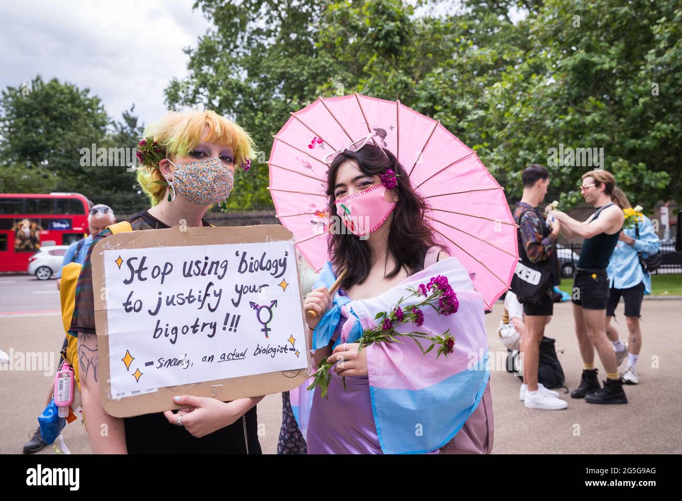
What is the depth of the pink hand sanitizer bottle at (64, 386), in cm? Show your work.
Edges: (66, 361), (62, 417)
Physical size ≈ 21.1 cm
Size in pixels = sqrt((66 - 62)^2 + (417 - 361)^2) = 56 px
Focal length ≈ 530 px
Distance = focal length * physical size / size in pixels = 530 * 21.1 / 56 = 199.7 cm
